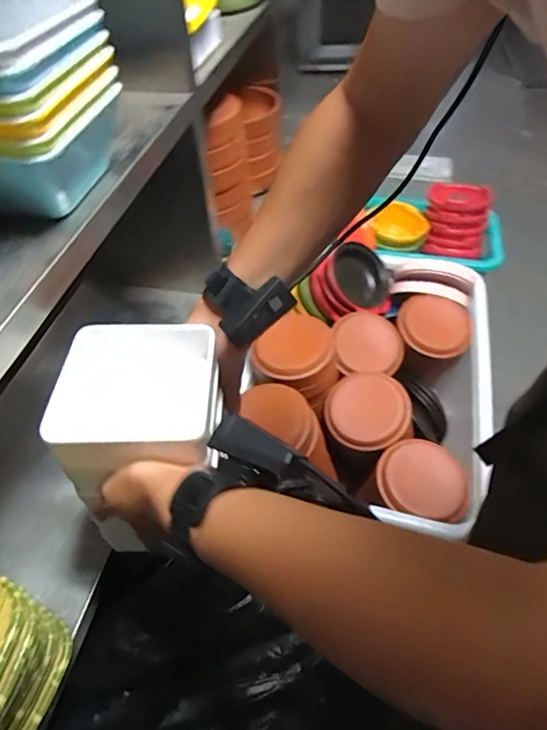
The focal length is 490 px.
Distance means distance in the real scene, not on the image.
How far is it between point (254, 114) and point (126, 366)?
68.4 centimetres

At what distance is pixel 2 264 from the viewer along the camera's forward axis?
15.58 inches

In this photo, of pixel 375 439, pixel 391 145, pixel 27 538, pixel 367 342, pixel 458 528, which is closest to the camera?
pixel 391 145

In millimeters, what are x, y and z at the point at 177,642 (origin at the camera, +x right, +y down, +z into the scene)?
(-109, 315, 559)

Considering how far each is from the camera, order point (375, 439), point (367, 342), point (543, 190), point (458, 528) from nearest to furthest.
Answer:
point (458, 528) → point (375, 439) → point (367, 342) → point (543, 190)

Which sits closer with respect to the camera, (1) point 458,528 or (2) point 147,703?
(2) point 147,703

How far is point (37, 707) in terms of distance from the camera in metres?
0.459

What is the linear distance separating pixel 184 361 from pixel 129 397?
58mm

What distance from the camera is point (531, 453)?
0.524 meters

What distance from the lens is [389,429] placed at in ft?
3.141

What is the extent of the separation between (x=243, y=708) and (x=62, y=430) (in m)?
0.384

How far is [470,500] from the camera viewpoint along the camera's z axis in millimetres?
878

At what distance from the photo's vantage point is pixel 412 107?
40.1 cm

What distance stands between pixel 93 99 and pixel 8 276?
6.57 inches

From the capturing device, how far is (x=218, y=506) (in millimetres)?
304

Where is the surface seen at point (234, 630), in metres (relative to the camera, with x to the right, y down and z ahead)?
(-0.045, 0.308, 0.569)

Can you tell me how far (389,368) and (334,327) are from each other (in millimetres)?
153

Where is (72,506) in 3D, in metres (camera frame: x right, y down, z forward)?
(-0.251, 0.176, 0.613)

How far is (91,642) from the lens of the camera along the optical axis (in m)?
0.560

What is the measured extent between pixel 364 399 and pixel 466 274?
0.441 meters

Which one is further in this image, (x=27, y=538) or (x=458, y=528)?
(x=458, y=528)

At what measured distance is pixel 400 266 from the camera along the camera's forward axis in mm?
1208

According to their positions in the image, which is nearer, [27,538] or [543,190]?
[27,538]
